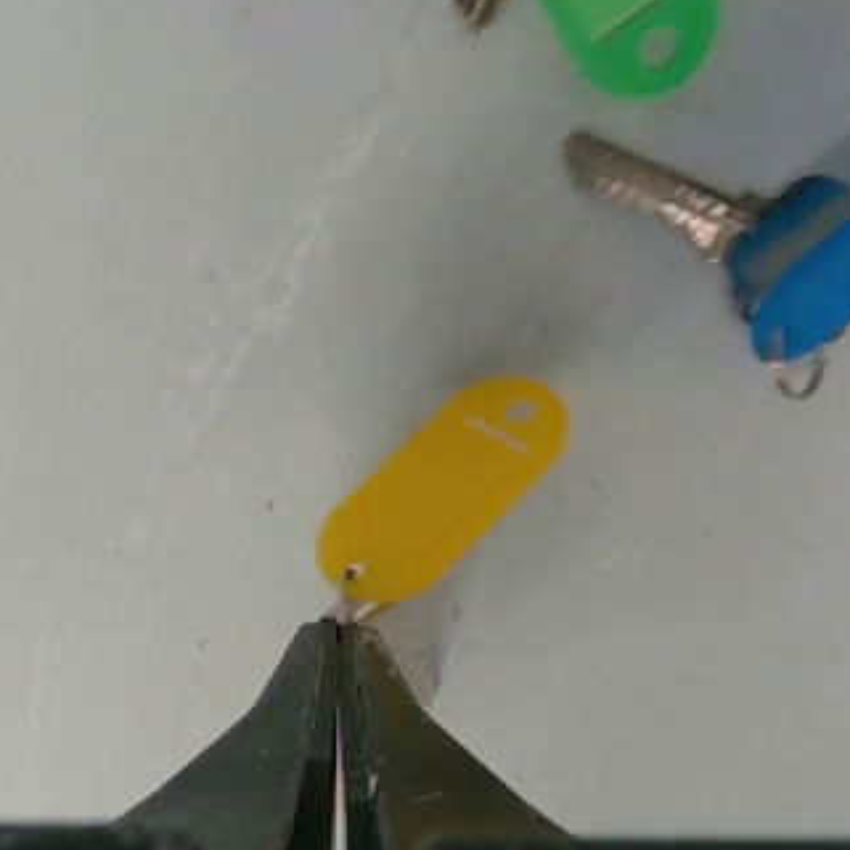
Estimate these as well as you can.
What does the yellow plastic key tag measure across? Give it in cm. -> 2.0 cm
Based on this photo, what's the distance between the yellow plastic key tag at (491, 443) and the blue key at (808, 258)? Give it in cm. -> 5.5 cm
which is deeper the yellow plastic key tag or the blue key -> the yellow plastic key tag
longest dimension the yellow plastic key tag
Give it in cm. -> 4.9 cm
